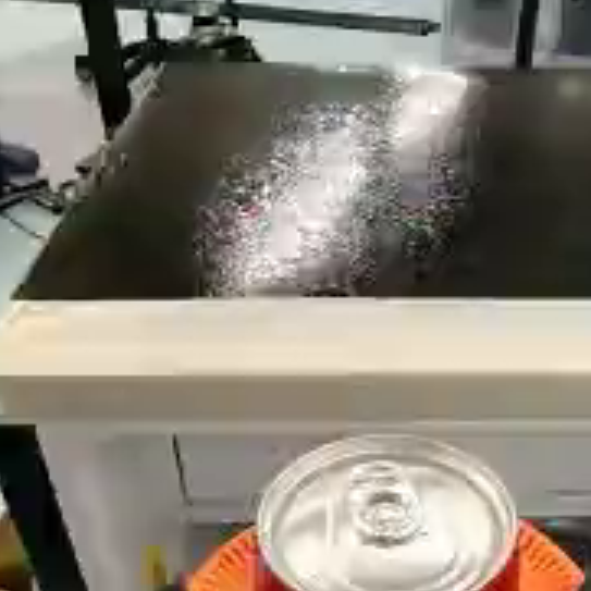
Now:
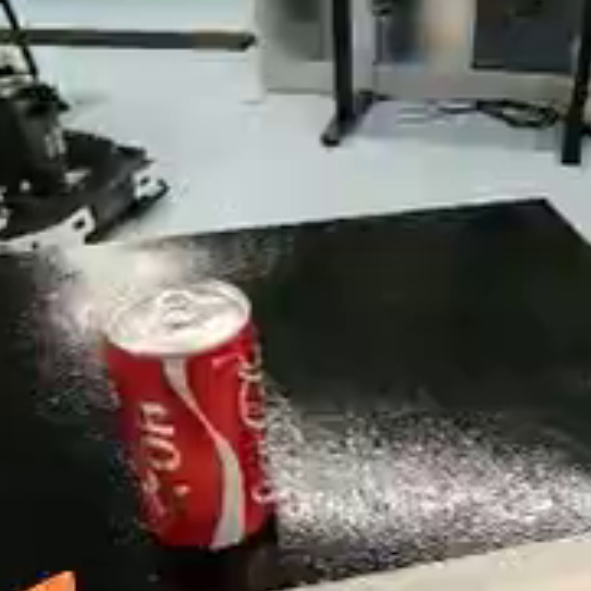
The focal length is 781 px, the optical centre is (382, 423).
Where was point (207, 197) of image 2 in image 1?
hidden
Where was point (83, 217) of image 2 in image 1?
hidden
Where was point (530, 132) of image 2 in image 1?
out of view
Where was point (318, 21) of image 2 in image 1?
[505, 7]
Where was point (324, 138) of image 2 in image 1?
hidden
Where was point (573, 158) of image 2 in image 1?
out of view
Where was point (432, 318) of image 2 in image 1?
out of view
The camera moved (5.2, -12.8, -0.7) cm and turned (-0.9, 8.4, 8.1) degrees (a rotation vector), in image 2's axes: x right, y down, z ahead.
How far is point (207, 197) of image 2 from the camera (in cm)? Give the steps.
In image 1: hidden, so can't triangulate
Depth ≈ 252.2 cm
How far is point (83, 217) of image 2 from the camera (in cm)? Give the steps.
In image 1: hidden, so can't triangulate
Depth ≈ 215.4 cm
